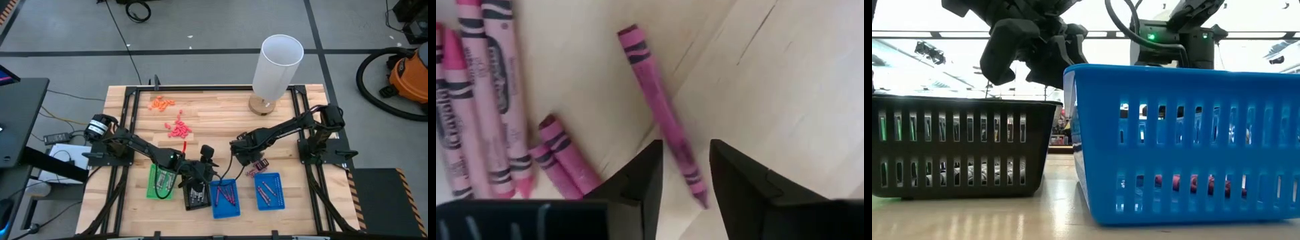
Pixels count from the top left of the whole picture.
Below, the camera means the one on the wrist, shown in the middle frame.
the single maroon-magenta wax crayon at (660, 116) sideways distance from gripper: left 0.013 m
